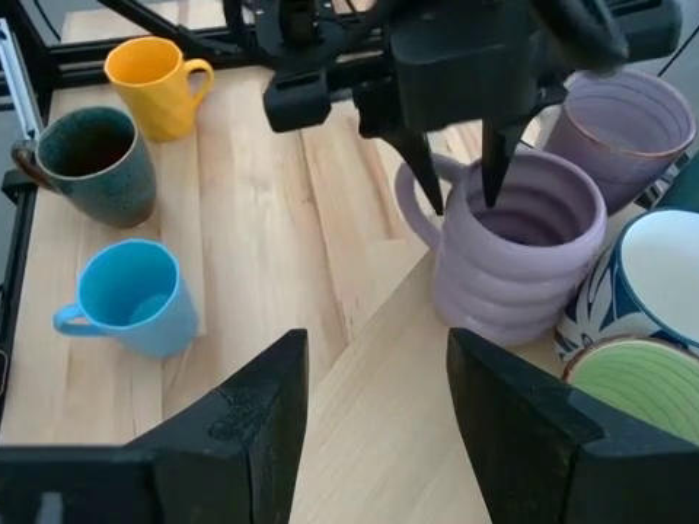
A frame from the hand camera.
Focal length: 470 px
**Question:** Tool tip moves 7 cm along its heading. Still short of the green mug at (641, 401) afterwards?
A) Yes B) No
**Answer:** A

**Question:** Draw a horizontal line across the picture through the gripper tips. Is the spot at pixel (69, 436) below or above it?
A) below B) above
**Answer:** A

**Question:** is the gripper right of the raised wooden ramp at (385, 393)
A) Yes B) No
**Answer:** B

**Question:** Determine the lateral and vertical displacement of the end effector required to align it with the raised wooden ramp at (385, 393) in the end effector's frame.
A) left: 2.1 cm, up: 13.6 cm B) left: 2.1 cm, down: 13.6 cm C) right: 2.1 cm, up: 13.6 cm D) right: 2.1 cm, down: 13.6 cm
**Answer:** D

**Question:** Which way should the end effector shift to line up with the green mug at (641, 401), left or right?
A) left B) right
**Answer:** B

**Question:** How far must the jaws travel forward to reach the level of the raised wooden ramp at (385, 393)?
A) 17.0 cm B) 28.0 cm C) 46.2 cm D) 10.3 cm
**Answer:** A

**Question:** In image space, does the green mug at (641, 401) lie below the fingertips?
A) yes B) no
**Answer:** A

